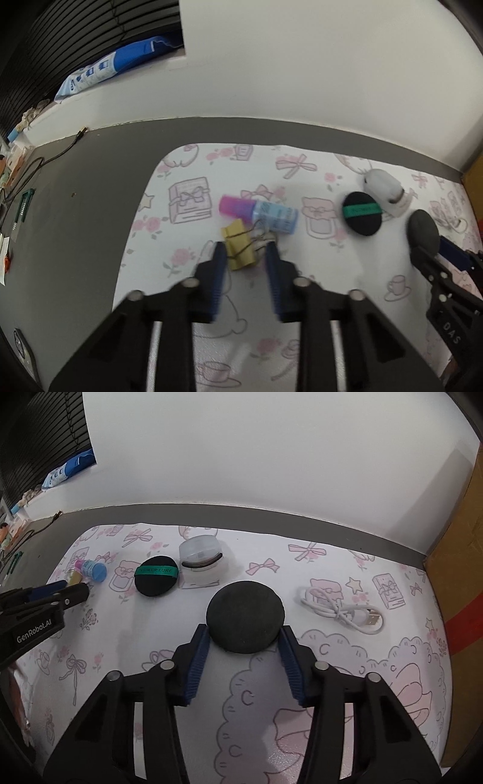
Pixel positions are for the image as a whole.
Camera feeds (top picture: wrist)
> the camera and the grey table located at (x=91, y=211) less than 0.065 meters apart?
no
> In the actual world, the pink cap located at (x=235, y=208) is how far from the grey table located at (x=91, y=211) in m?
Roughly 0.160 meters.
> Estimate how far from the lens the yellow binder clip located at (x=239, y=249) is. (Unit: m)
0.121 meters, roughly.
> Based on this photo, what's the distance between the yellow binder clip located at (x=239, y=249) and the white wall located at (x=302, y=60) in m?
I'd say 0.188 meters.
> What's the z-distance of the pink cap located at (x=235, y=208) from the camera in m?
It's roughly 0.135 meters from the lens.
